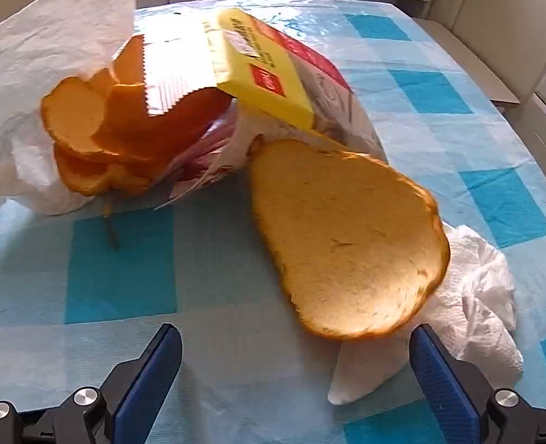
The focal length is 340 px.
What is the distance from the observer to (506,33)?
1.788 feet

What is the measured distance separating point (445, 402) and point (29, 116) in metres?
0.215

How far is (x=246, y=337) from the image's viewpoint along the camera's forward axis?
126 mm

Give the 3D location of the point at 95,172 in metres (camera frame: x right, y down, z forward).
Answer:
(-0.078, -0.022, 0.131)

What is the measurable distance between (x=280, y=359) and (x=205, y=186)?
91mm

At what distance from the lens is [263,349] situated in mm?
124

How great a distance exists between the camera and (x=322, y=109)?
140 millimetres

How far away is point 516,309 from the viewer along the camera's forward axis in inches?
5.16

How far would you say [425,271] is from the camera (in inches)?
4.11

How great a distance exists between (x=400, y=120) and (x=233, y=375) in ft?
0.602

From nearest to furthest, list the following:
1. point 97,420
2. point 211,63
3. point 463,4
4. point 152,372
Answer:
1. point 97,420
2. point 152,372
3. point 211,63
4. point 463,4

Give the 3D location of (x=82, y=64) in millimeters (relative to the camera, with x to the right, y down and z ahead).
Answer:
(-104, -86, 147)

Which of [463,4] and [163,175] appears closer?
[163,175]

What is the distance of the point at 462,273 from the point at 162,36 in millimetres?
172

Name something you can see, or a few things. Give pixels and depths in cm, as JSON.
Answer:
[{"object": "torn packet", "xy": [280, 70], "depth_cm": 13.5}, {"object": "crumpled napkin", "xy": [476, 321], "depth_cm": 11.0}, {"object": "checked tablecloth", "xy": [23, 277], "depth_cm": 13.2}]

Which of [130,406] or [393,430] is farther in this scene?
[393,430]

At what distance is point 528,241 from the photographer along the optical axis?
6.07 inches

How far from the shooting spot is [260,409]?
0.361ft
